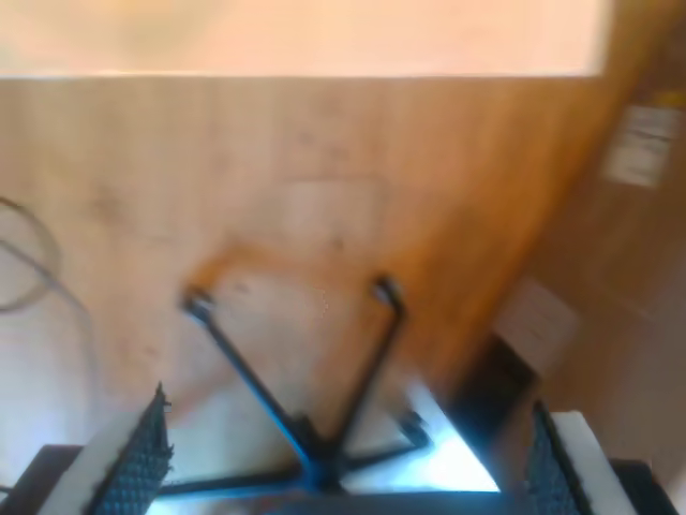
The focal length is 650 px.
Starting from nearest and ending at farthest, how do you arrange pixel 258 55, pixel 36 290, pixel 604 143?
pixel 258 55, pixel 36 290, pixel 604 143

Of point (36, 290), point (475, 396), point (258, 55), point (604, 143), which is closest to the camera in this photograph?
point (258, 55)

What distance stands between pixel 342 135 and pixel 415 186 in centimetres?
5.1

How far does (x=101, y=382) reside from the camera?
33.4cm

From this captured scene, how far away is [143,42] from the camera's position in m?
0.24

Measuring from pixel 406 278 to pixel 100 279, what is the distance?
159 millimetres

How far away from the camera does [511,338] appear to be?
14.91 inches

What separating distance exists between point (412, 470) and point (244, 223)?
233 millimetres

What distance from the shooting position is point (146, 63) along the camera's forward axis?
9.74 inches

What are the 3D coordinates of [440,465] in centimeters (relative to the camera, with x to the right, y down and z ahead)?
(6.2, 14.6, 45.8)

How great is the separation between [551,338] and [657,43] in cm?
15.7

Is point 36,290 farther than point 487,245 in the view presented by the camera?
No

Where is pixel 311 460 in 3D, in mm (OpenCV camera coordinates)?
(-23, 118, 376)

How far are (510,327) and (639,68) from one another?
0.15m

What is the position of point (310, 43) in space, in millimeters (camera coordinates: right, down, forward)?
(-16, -85, 265)

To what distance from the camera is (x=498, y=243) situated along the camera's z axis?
0.37 m

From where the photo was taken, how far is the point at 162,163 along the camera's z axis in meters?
0.28

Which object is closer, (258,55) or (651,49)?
(258,55)

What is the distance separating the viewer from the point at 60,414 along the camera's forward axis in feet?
1.10

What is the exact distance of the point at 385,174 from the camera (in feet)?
1.06

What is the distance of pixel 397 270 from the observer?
0.36 m

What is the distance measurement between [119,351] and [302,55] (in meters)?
0.17

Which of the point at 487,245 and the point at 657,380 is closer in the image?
the point at 657,380
